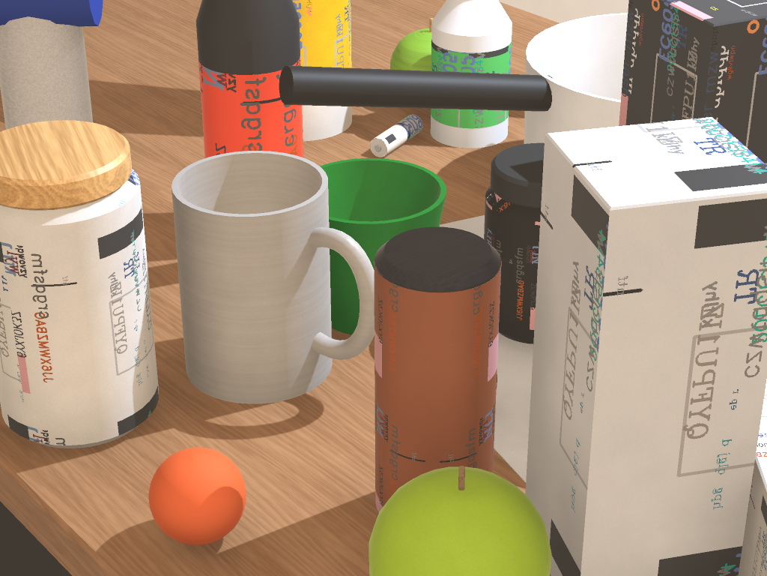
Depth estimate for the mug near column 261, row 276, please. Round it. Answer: about 72 cm
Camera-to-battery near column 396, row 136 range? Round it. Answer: about 103 cm
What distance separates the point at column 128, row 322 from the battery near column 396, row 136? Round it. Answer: about 37 cm
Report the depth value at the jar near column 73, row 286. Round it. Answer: about 67 cm
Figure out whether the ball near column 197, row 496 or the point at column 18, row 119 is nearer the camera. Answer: the ball near column 197, row 496
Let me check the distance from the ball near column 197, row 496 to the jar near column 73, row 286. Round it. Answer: about 12 cm
